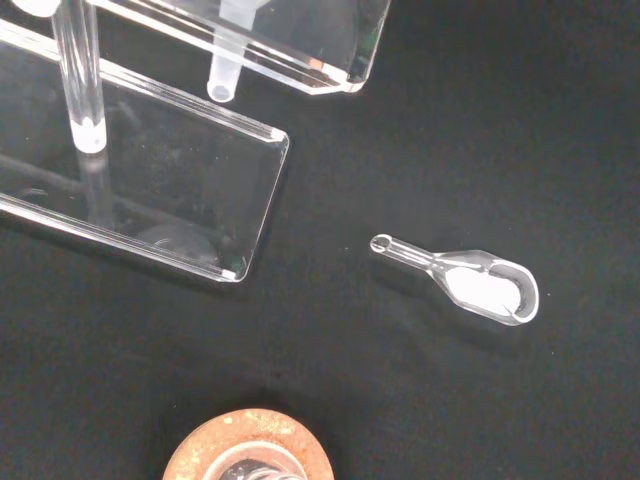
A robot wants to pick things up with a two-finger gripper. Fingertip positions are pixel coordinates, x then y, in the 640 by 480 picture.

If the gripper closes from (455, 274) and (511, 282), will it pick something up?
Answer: No

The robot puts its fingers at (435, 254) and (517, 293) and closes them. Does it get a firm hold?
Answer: No

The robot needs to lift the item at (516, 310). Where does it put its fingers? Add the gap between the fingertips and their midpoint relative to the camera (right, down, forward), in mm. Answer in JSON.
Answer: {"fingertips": [[474, 310], [496, 245]], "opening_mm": 46, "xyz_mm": [98, 22, 369]}

